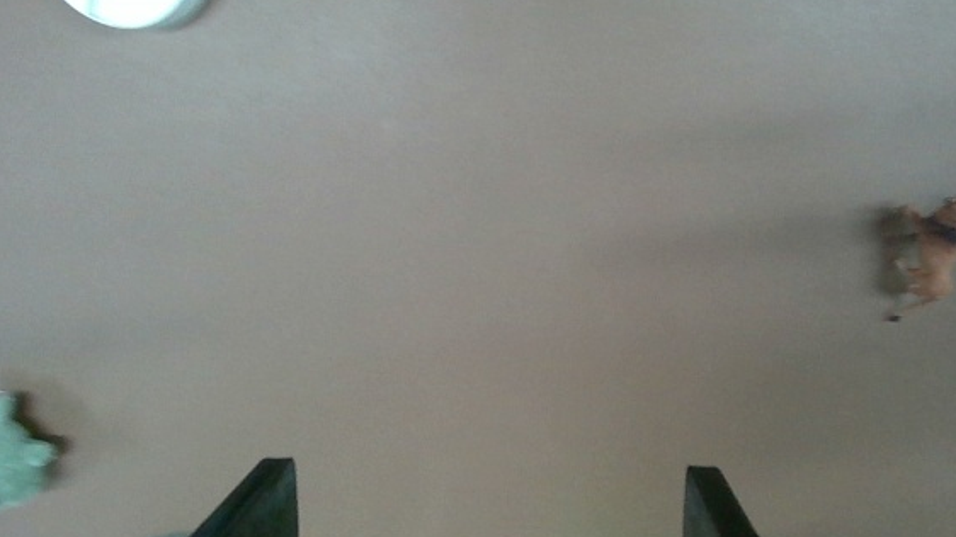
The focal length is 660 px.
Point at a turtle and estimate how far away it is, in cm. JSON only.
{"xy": [14, 451], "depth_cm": 61.9}
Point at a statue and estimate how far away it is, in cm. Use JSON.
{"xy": [922, 254], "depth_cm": 56.5}
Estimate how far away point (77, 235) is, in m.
0.595
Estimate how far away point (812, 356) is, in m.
0.633
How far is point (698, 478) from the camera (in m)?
0.144
